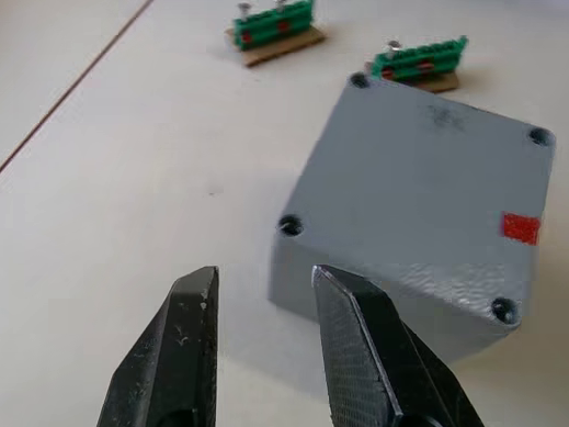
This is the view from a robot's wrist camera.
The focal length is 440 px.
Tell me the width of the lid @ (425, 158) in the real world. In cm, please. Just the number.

7.2

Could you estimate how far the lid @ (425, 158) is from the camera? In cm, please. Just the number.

14.3

